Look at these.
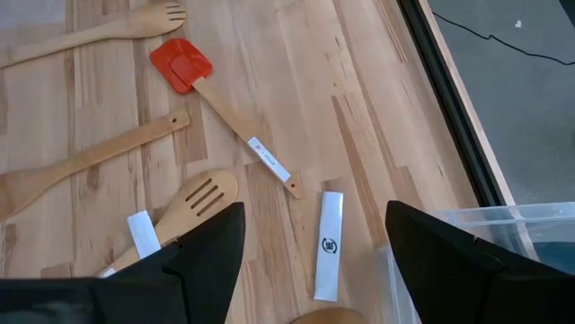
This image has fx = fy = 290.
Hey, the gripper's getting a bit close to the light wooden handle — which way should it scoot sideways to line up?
left

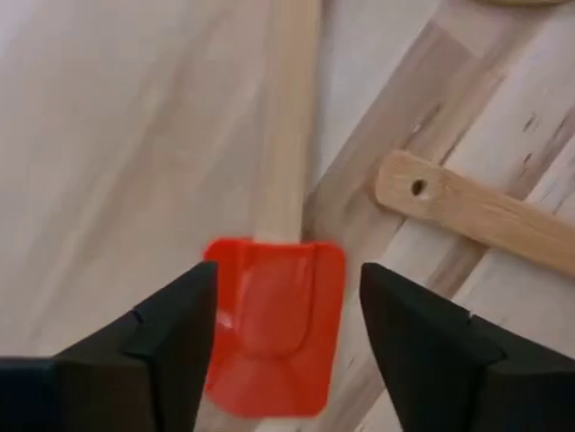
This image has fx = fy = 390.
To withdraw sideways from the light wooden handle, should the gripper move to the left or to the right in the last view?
left

